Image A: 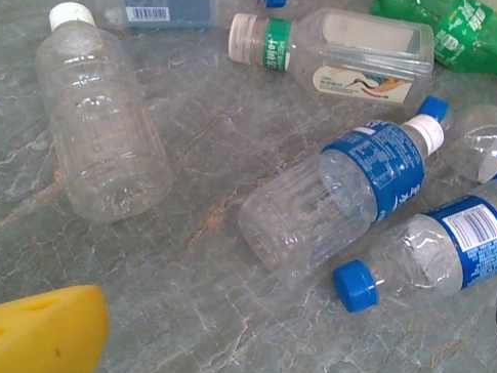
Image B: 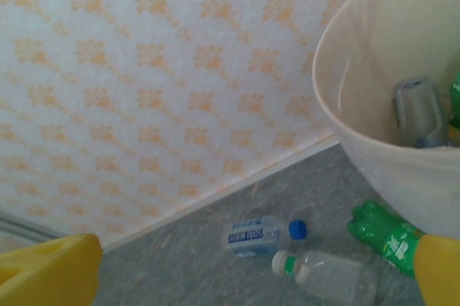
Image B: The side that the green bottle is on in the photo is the right.
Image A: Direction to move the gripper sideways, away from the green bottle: left.
